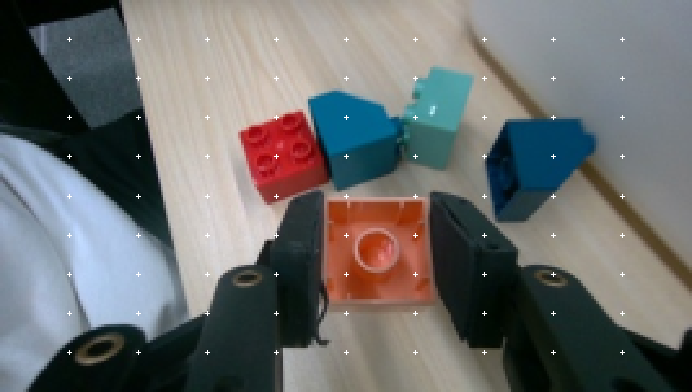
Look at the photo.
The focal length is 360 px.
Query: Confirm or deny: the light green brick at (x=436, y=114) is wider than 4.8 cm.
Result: No
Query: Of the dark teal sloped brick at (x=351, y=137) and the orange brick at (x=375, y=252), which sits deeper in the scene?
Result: The dark teal sloped brick
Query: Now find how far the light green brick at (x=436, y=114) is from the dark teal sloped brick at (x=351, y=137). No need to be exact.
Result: Around 4 cm
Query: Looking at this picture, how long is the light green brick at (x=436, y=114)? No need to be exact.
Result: Around 4 cm
